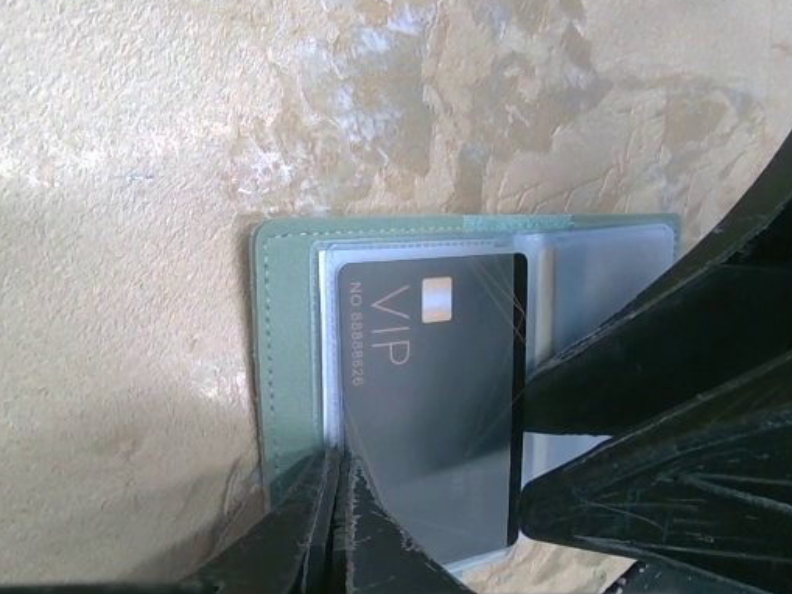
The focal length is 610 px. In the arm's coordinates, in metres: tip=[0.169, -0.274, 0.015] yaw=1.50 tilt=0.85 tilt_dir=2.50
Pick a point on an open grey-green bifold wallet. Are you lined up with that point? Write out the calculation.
Open grey-green bifold wallet: at (282, 347)
Spot straight below the gripper: (327, 461)
Error right in the picture ≈ -0.014 m
Error up in the picture ≈ 0.030 m
Picture right, in the arm's axes = (cos(yaw), sin(yaw)) = (cos(1.50), sin(1.50)) = (0.071, 0.997)
Picture up, in the arm's axes = (-sin(yaw), cos(yaw)) = (-0.997, 0.071)
Move = error right × picture right + error up × picture up = -0.014 × (0.071, 0.997) + 0.030 × (-0.997, 0.071) = (-0.031, -0.012) m
Target = tip + move = (0.169, -0.274) + (-0.031, -0.012) = (0.138, -0.286) m
Length of the move = √((-0.031)² + (-0.012)²) = 0.033 m
Lined up (within 0.02 m)? 0.033 ≥ 0.02, so no
